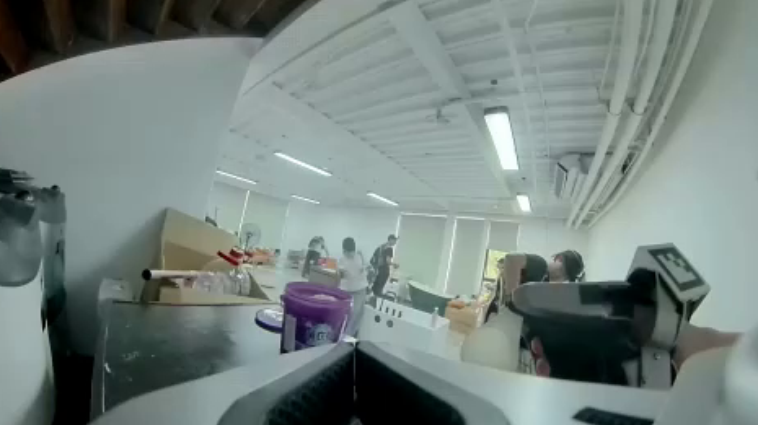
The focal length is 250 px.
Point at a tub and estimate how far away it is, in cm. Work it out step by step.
Pixel: (317, 316)
Edges: (284, 317), (348, 317)
Size in pixels = 348 - 284 = 64 px
Actual size ≈ 13.8 cm
Distance = focal length × actual size / size in pixels = 250 × 13.8 / 64 = 53.9 cm
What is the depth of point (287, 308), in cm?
51.3
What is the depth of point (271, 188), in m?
5.279
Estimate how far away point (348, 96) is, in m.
2.439
